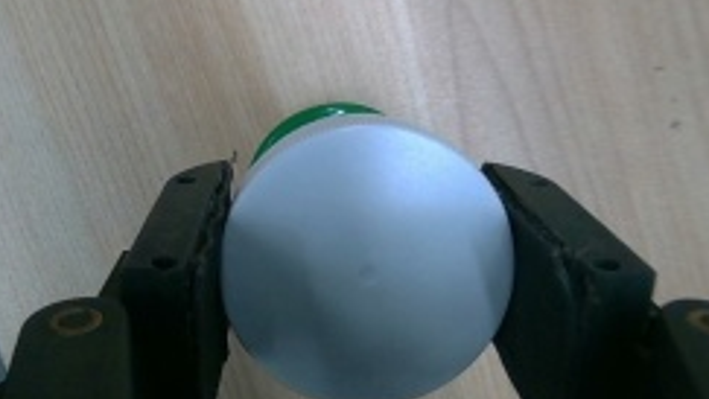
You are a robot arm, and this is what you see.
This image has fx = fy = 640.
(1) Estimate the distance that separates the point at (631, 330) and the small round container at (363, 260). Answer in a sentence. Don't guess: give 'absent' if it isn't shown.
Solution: I get 3.2 centimeters.
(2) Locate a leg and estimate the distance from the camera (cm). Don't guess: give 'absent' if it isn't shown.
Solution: absent
